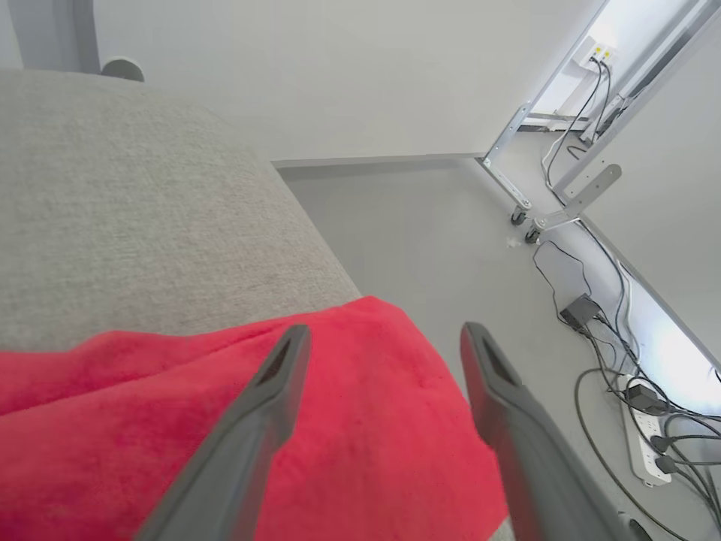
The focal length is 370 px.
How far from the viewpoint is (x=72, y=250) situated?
204mm

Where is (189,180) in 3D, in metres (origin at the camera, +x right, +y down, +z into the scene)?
(-0.119, -0.063, 0.263)

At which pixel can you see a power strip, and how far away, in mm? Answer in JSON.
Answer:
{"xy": [643, 448], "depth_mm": 951}

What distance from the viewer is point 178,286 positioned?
0.21 m

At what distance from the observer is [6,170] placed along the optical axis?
220 millimetres

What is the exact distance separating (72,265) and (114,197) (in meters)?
0.06

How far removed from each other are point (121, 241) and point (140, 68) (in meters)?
0.34

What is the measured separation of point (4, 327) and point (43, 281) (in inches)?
1.11

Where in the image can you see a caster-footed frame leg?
[556,218]

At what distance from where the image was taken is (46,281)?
7.39 inches

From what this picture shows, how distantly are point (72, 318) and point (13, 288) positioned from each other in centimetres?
3.2

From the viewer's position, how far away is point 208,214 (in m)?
0.26

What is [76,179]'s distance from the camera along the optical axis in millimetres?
233

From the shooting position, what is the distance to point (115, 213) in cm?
22.9

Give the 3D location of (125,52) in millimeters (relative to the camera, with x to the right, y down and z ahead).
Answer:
(-261, -243, 415)

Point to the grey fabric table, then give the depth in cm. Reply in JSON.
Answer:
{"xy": [61, 210], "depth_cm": 21.7}

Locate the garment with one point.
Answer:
[122,427]

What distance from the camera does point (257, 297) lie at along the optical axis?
0.741 ft
